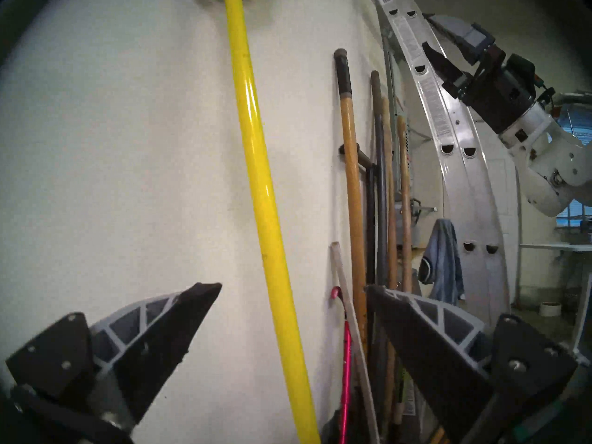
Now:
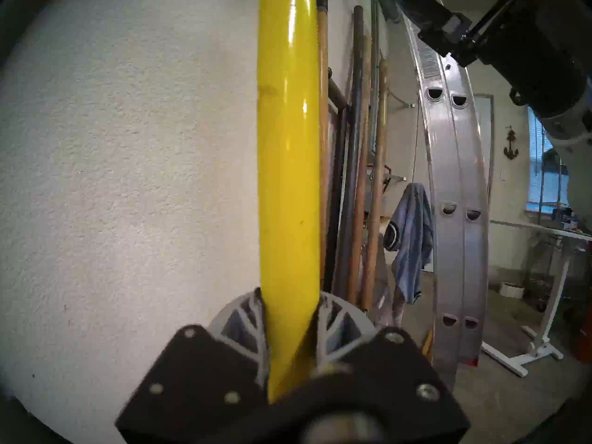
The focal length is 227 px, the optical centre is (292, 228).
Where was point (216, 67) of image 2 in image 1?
[280, 167]
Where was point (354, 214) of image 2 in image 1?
[388, 256]
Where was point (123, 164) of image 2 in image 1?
[233, 244]
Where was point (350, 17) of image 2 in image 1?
[369, 82]
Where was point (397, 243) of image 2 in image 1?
[432, 276]
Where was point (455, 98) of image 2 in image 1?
[465, 149]
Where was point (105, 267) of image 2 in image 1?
[223, 312]
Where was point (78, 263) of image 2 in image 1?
[208, 311]
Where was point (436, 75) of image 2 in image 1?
[447, 133]
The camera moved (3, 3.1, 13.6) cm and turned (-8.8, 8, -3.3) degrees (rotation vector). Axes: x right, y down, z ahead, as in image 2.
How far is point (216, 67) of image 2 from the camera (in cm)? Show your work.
Same point in image 1: (280, 167)
Lens distortion: too large to triangulate
Estimated depth ≈ 29.3 cm
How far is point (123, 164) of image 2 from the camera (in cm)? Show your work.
Same point in image 1: (233, 244)
Lens distortion: too large to triangulate
Estimated depth ≈ 21.5 cm
